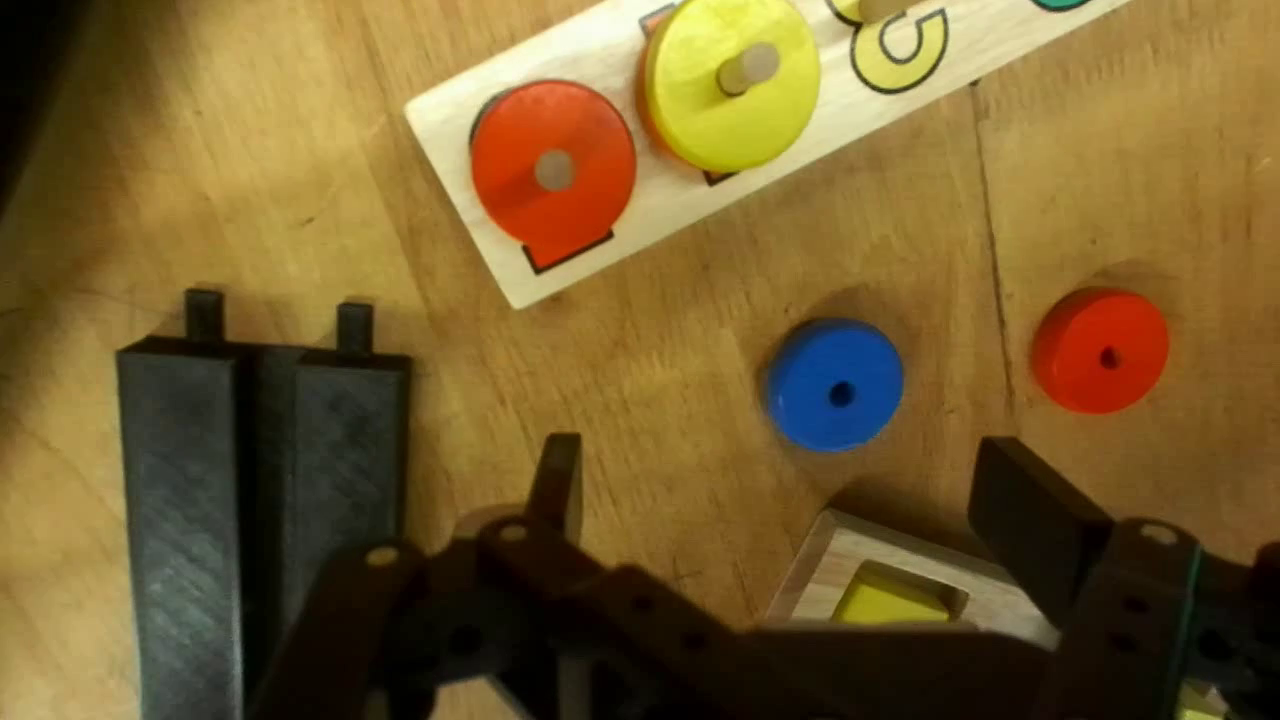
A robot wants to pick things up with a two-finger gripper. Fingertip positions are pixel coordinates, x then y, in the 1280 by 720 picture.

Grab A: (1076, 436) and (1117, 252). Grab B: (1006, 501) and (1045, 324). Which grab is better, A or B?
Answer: A

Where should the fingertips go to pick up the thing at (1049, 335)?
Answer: [[1046, 440], [1135, 254]]

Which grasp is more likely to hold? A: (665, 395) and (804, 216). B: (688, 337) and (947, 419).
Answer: B

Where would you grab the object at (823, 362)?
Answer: [[756, 459], [893, 290]]

